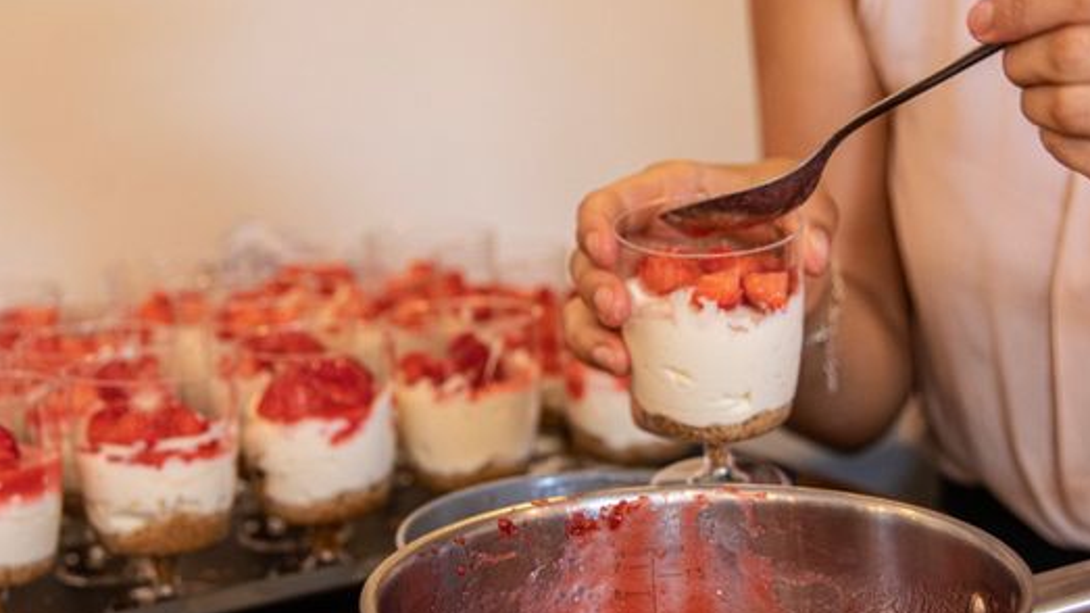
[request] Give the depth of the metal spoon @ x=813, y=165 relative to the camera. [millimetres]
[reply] 948 millimetres
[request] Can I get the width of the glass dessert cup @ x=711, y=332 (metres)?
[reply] 0.064 metres
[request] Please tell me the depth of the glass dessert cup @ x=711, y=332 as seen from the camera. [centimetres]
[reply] 97.9 centimetres
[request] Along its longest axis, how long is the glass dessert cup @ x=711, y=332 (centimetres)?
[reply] 10.4 centimetres
